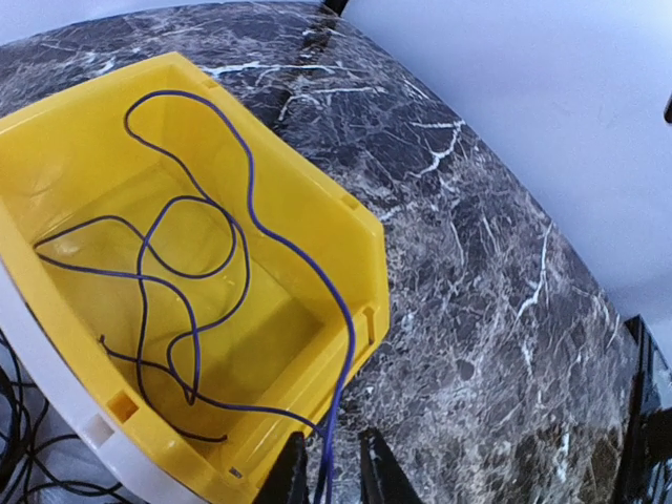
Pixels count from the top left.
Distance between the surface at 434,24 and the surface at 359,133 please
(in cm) 30.3 centimeters
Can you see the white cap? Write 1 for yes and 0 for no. 0
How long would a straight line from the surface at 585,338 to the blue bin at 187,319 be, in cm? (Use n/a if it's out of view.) n/a
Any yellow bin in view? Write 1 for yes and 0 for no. 1
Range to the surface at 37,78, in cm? 20.1 centimeters
